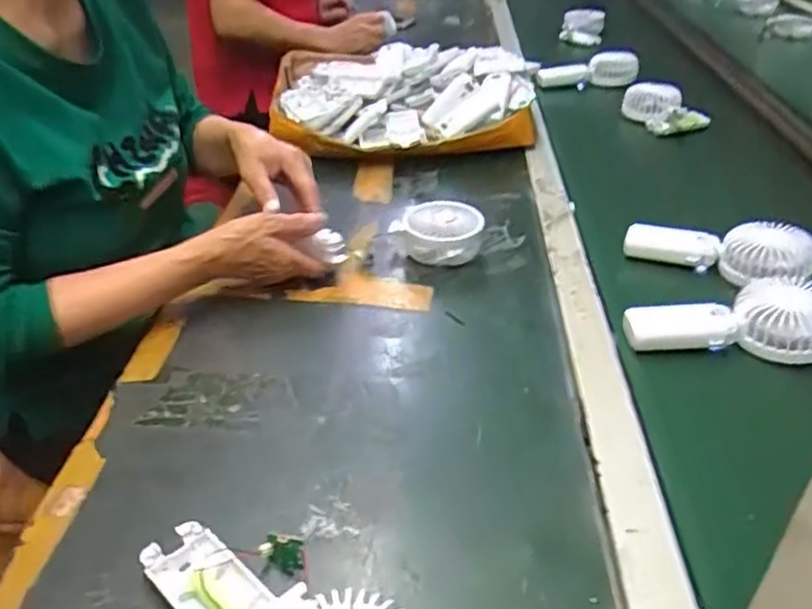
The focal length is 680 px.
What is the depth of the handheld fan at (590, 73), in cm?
121.4
